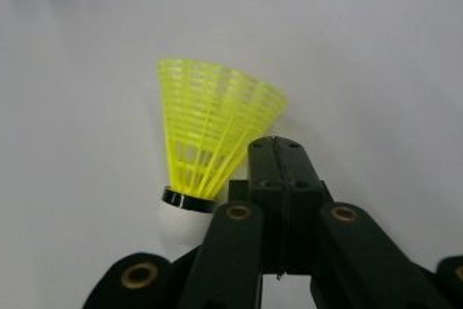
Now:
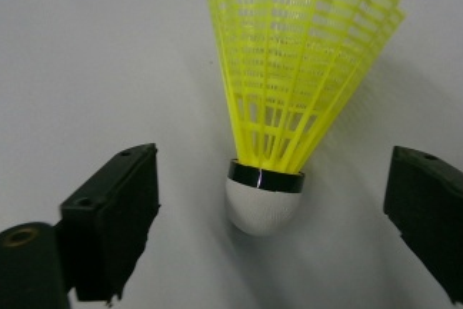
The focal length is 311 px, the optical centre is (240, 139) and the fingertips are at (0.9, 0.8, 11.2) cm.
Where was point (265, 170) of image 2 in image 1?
[186, 195]
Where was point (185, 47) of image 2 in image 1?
[147, 100]
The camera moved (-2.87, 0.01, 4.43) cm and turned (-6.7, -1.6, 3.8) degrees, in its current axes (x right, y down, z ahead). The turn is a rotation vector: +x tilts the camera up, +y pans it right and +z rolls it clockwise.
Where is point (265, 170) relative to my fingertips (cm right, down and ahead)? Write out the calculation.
Same point in image 1: (186, 195)
Lens distortion: small
Without the rotation = (186, 195) rotated by (6.7, 1.6, -3.8) degrees = (198, 161)
Shift in x = 198 - 265 = -67 px
Pixels from centre = 198 - 240 = -42 px
Depth = (focal length · move right - pixels from centre · move ahead) / shift = (311 · (-2.87) - (-42) · 4.43) / (-67) = (-892.57 - (-186.06)) / (-67) = -706.51 / (-67) = 10.5 cm
Right of the camera = (x - centre x) · depth / focal length = (265 - 240) · 10.5 / 311 = 0.8 cm
Down from the camera = (y - centre y) · depth / focal length = (170 - 139) · 10.5 / 311 = 1.0 cm
Offset = (right, down, depth) - fingertips = (0.8, 1.0, 10.5) - (0.9, 0.8, 11.2) = (-0.1, 0.2, -0.7) cm
Between the fingers? yes
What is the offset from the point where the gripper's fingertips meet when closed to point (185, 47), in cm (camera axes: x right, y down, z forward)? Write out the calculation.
Same point in image 1: (147, 100)
Lens distortion: small
Without the rotation = (147, 100) rotated by (6.7, 1.6, -3.8) degrees = (151, 69)
Shift in x = 151 - 185 = -34 px
Pixels from centre = 151 - 240 = -89 px
Depth = (focal length · move right - pixels from centre · move ahead) / shift = (311 · (-2.87) - (-89) · 4.43) / (-34) = (-892.57 - (-394.27)) / (-34) = -498.3 / (-34) = 14.7 cm
Right of the camera = (x - centre x) · depth / focal length = (185 - 240) · 14.7 / 311 = -2.6 cm
Down from the camera = (y - centre y) · depth / focal length = (47 - 139) · 14.7 / 311 = -4.3 cm
Offset = (right, down, depth) - fingertips = (-2.6, -4.3, 14.7) - (0.9, 0.8, 11.2) = (-3.5, -5.1, 3.5) cm
Between the fingers? no
